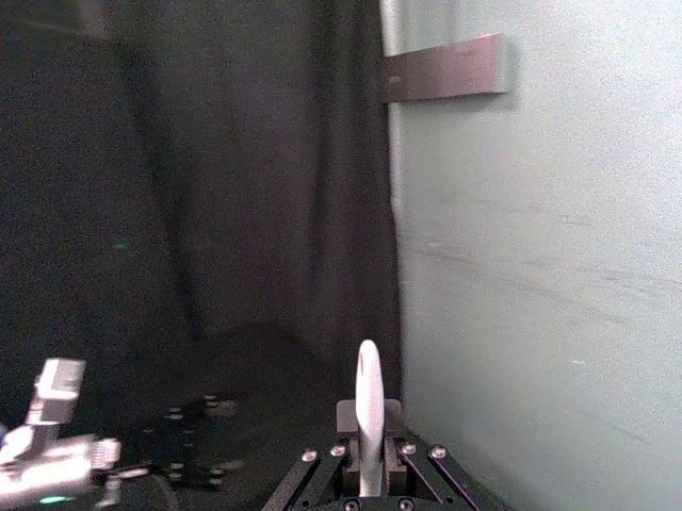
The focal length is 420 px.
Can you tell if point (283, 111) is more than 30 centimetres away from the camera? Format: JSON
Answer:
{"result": true}
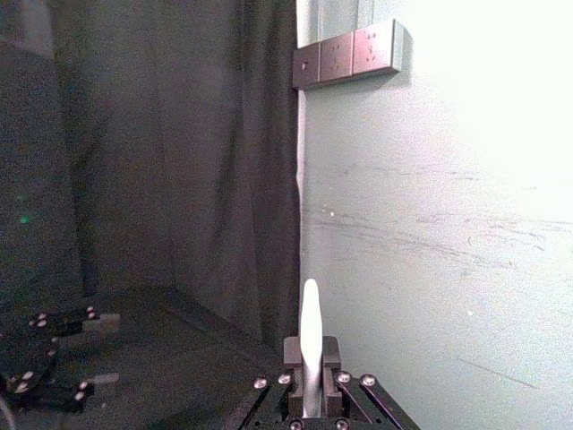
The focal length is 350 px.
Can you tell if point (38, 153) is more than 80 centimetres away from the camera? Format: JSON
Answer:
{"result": false}
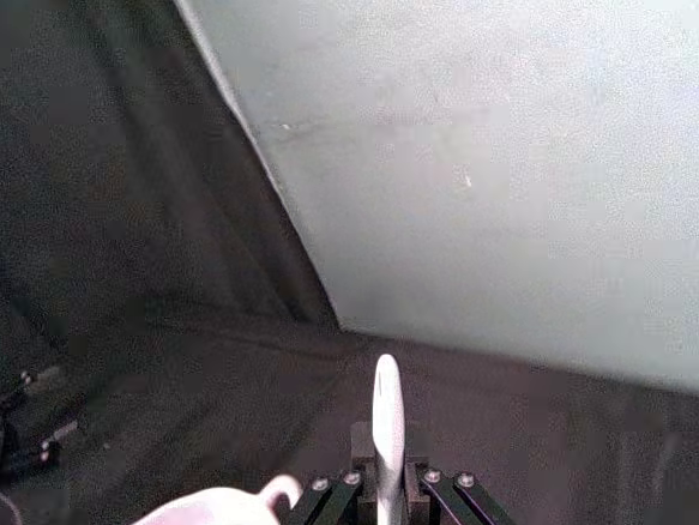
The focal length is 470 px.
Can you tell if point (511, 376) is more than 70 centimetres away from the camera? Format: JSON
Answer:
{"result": false}
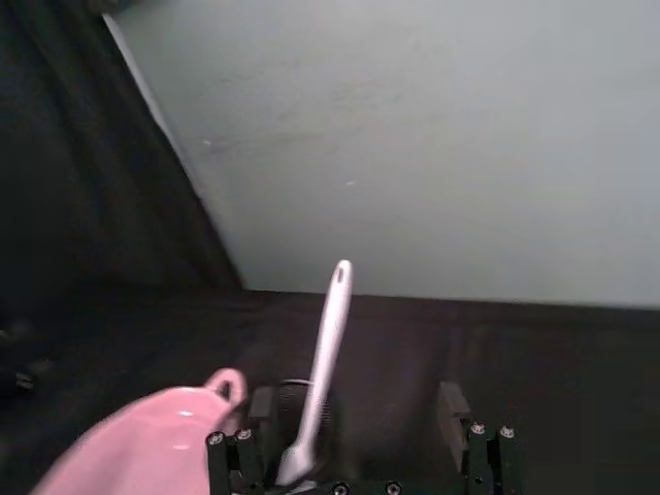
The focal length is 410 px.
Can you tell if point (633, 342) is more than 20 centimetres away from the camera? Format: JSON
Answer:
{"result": true}
